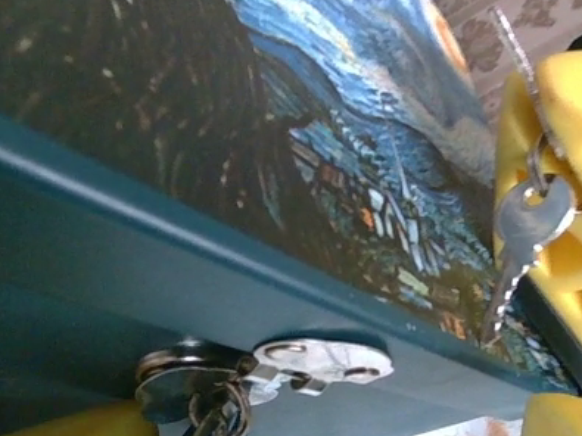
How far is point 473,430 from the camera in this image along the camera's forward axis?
24.7 centimetres

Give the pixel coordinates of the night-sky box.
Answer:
(221, 78)

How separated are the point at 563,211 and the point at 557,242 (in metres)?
0.014

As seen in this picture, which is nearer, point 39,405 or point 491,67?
point 39,405

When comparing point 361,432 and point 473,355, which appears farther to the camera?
point 361,432

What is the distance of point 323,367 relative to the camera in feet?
0.244

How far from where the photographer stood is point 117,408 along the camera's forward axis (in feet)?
0.284

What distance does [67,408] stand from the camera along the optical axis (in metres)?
0.092

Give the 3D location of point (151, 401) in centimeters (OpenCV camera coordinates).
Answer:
(-2.0, 2.7, 8.6)

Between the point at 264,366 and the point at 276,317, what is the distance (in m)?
0.014

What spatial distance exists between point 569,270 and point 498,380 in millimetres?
28

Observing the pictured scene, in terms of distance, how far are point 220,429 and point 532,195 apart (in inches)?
2.48

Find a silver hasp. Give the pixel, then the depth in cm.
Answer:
(318, 363), 7.3 cm

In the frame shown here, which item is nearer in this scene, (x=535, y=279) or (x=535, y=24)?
(x=535, y=279)

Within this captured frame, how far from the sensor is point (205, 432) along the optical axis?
0.084 m

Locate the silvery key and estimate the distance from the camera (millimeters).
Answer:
(523, 233), 97 millimeters

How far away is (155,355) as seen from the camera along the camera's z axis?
7.8 cm

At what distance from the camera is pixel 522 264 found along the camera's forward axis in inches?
3.82

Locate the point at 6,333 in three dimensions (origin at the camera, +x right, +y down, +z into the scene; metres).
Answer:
(-0.033, 0.013, 0.068)

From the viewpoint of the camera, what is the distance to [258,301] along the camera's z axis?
0.061 meters
